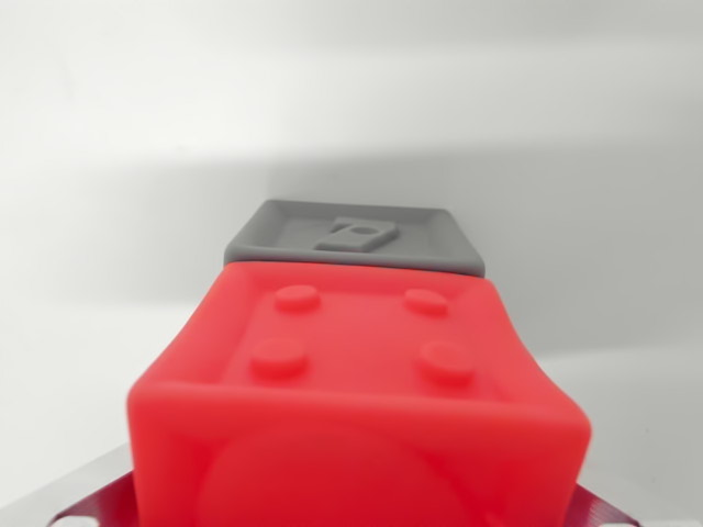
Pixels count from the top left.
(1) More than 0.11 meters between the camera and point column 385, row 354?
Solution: No
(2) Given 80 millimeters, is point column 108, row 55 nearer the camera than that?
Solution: No
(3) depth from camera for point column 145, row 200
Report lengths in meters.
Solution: 0.165
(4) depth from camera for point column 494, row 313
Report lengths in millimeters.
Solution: 93
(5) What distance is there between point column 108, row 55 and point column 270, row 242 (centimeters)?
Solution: 7.5
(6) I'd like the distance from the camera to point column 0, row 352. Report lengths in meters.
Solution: 0.180
